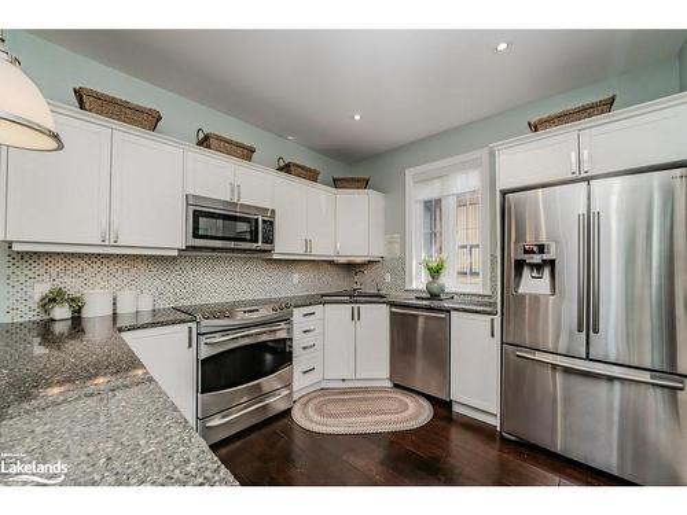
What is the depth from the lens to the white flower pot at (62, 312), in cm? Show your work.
Edges: (49, 313), (71, 313)
Real size across the view ≈ 13.9 cm
Size in pixels = 71 - 49 = 22 px
Focal length ≈ 300 px
Distance = focal length * real size / size in pixels = 300 * 13.9 / 22 = 189.5 cm
